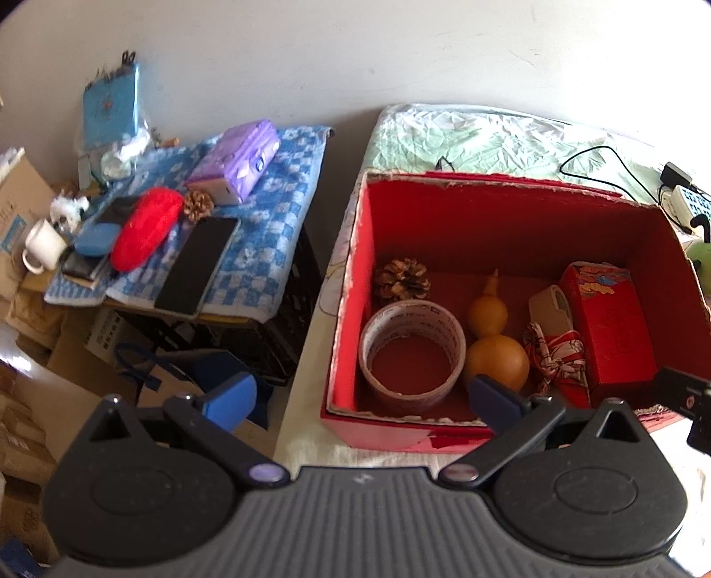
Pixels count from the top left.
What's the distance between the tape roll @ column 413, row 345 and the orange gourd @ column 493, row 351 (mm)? Around 88 millimeters, point to point.
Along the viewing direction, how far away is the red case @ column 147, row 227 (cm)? Depth: 40.5 centimeters.
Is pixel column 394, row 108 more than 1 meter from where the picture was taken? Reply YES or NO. NO
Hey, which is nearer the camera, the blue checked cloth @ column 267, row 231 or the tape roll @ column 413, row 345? Closer: the tape roll
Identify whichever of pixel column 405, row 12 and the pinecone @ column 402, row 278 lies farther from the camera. Pixel column 405, row 12 is the farther one.
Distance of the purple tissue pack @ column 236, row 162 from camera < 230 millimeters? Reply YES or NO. NO
